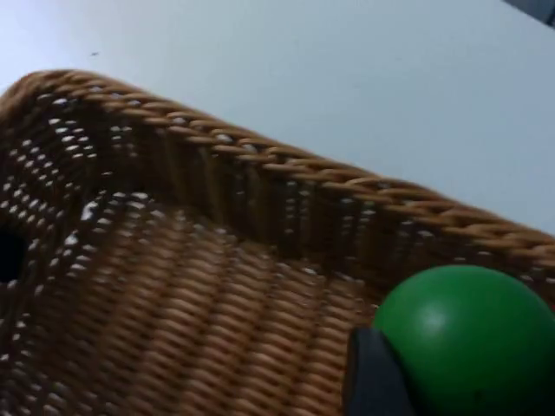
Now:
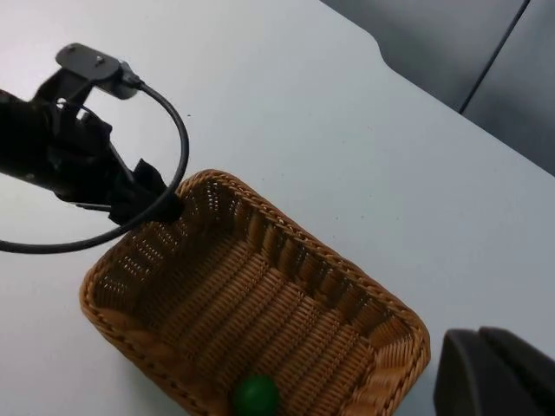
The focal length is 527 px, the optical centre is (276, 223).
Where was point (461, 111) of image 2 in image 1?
[549, 23]
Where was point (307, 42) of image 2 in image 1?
out of view
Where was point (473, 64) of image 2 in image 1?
out of view
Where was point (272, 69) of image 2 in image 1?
out of view
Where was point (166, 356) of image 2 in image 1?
out of view
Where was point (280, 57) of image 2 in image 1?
out of view
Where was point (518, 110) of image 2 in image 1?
out of view
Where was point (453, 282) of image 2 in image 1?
out of view
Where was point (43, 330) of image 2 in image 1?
out of view
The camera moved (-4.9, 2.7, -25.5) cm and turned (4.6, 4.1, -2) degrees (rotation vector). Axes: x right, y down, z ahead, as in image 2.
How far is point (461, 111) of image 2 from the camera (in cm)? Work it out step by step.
In image 1: (549, 23)
Lens distortion: small
Corrected for the turn = (549, 23) rotated by (-4.6, -4.1, 2) degrees = (502, 84)
Shift in x = 502 - 461 = 41 px
Pixels from centre = 502 - 276 = 226 px
Depth = (focal length * move right - pixels from centre * move ahead) / shift = (527 * (-4.9) - 226 * (-25.5)) / 41 = (-2582.3 - (-5763)) / 41 = 3180.7 / 41 = 77.6 cm
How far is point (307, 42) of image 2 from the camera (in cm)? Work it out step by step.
In image 1: out of view, so can't triangulate
Estimated depth ~ 71.9 cm
